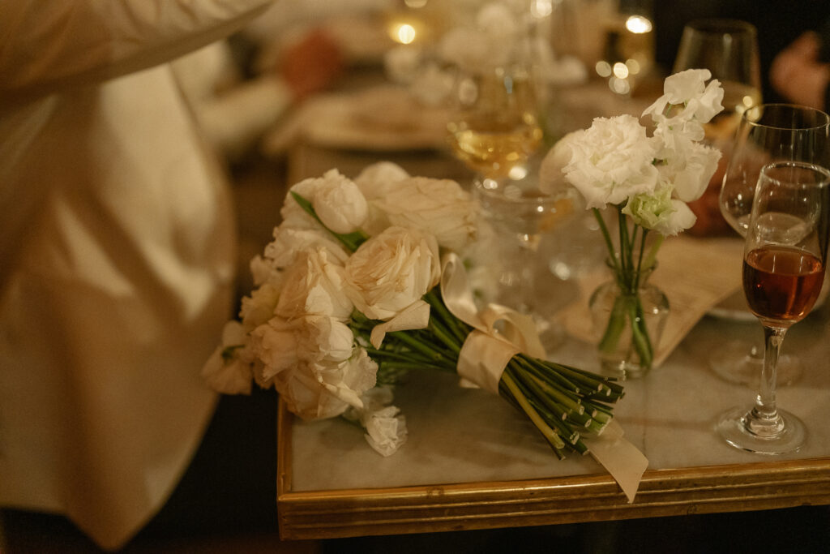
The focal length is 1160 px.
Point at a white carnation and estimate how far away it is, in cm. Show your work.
Pixel: (612, 161)
Edge pixels: (581, 193), (644, 127)
Size in pixels = √((644 - 581)² + (193 - 127)²) = 91 px
Actual size ≈ 5.9 cm
Distance = focal length · actual size / size in pixels = 1160 · 5.9 / 91 = 75.2 cm
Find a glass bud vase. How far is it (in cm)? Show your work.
Pixel: (628, 324)
Edge pixels: (623, 378), (635, 272)
Size in pixels = √((635 - 623)² + (378 - 272)²) = 107 px
Actual size ≈ 7.8 cm
Distance = focal length · actual size / size in pixels = 1160 · 7.8 / 107 = 84.6 cm
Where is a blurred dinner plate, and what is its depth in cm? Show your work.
Pixel: (365, 122)
Edge pixels: (266, 137), (447, 118)
Size in pixels = √((447 - 266)² + (137 - 118)²) = 182 px
Actual size ≈ 21.3 cm
Distance = focal length · actual size / size in pixels = 1160 · 21.3 / 182 = 135.8 cm
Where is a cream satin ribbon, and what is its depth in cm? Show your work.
Pixel: (499, 352)
Edge pixels: (420, 300), (642, 474)
Size in pixels = √((642 - 420)² + (474 - 300)²) = 282 px
Actual size ≈ 19.8 cm
Distance = focal length · actual size / size in pixels = 1160 · 19.8 / 282 = 81.4 cm
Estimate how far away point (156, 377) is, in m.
1.101
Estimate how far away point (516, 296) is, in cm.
95.2
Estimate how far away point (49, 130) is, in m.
1.051
